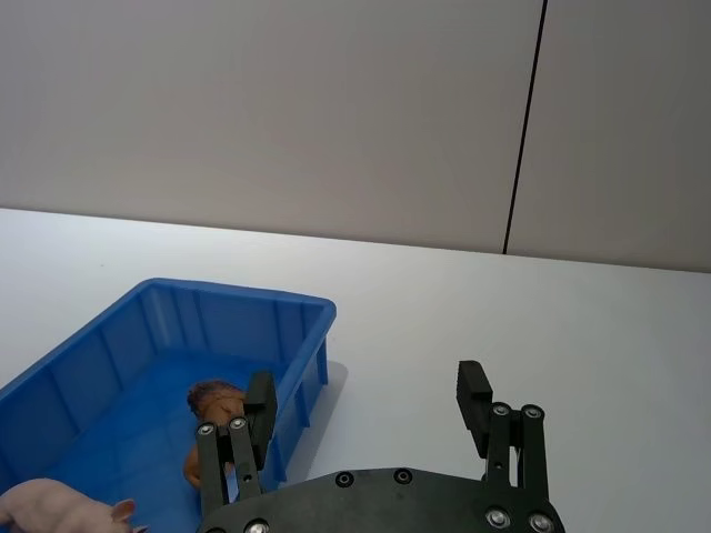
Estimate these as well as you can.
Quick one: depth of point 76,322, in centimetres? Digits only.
45.9

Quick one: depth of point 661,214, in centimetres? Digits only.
50.7

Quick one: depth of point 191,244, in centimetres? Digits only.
61.0

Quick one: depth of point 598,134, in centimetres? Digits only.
48.5

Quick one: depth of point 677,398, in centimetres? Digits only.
36.0

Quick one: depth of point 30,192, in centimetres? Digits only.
71.0

